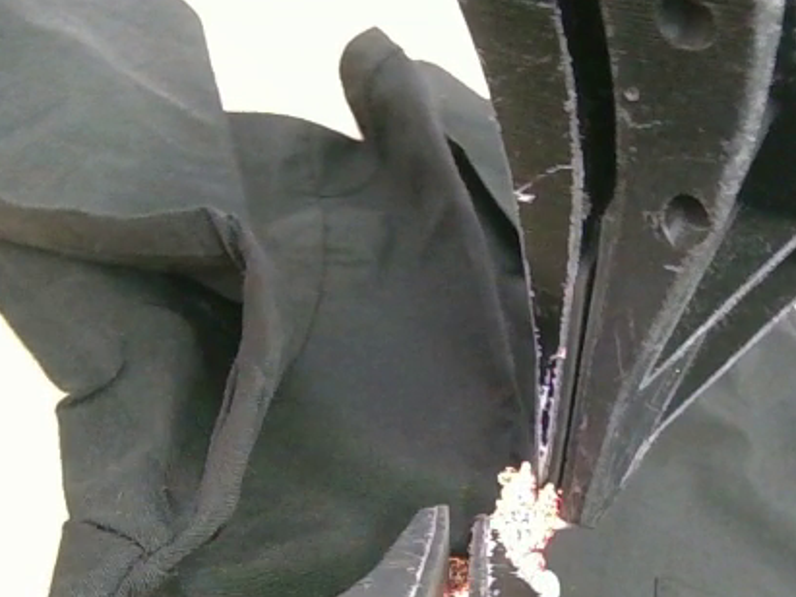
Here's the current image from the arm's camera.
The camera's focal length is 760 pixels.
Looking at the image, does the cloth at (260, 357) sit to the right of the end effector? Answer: Nope.
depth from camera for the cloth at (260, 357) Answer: 23.1 cm, roughly.
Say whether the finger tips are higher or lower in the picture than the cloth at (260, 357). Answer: The finger tips are lower in the picture.
